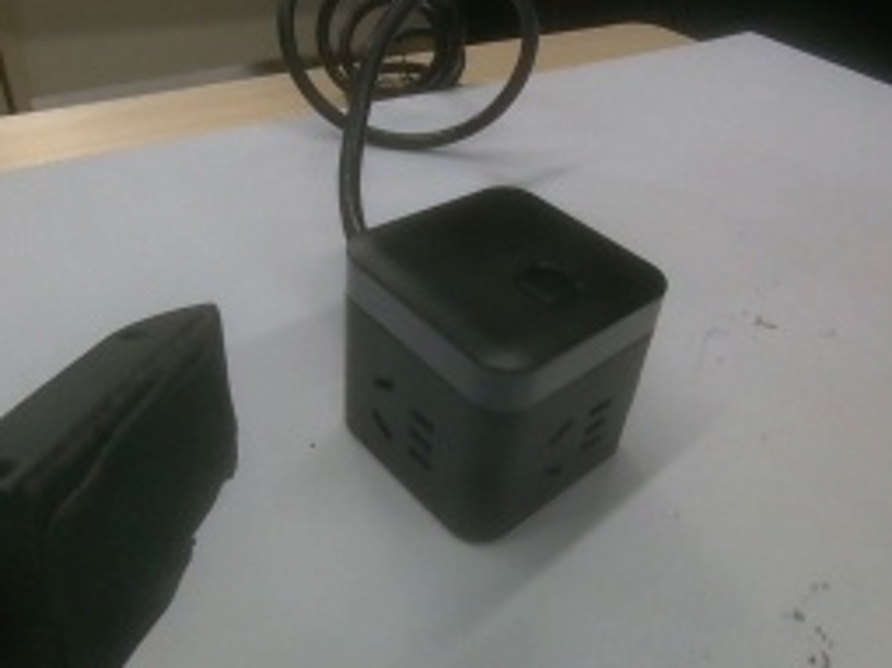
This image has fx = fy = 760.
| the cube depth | 0.152 m. |
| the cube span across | 0.073 m. |
